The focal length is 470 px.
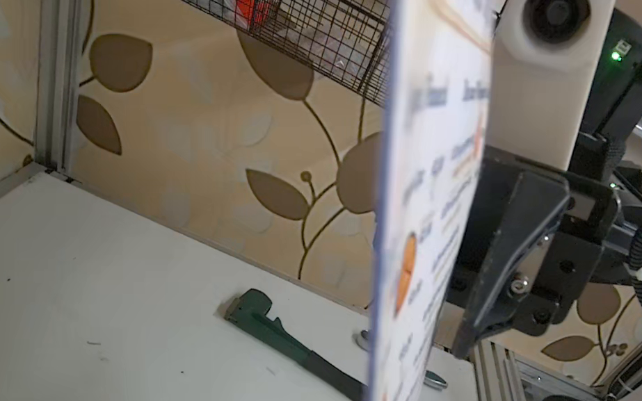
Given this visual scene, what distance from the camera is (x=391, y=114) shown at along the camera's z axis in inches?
1.99

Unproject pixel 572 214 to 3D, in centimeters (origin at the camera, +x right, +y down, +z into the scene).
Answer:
(12.1, 0.7, 21.4)

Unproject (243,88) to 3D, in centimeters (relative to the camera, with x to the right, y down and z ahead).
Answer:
(-10.4, -14.0, 69.1)

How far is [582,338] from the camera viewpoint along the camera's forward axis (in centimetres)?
76.5

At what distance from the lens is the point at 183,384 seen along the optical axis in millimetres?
510

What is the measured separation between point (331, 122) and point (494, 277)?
538 millimetres

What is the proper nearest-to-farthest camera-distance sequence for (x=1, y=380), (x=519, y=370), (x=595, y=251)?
(x=595, y=251)
(x=1, y=380)
(x=519, y=370)

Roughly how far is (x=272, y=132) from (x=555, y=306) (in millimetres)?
545

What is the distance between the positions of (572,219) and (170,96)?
61.4 centimetres

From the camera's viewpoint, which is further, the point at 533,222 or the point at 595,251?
the point at 595,251

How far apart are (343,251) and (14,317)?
447 millimetres

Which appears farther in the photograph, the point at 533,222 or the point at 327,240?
the point at 327,240

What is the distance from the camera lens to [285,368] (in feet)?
1.891

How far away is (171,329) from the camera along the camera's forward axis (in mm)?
564

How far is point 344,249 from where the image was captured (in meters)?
0.769

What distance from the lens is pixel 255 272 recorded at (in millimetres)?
705

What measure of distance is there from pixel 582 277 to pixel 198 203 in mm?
648

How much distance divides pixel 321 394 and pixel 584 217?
436mm

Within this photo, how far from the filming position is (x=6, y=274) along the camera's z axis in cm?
54.4

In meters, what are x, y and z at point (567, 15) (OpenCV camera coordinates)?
(0.094, -0.065, 0.179)

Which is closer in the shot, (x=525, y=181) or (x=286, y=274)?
(x=525, y=181)

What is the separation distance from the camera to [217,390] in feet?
1.696

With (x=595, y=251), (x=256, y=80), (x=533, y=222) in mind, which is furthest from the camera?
(x=256, y=80)
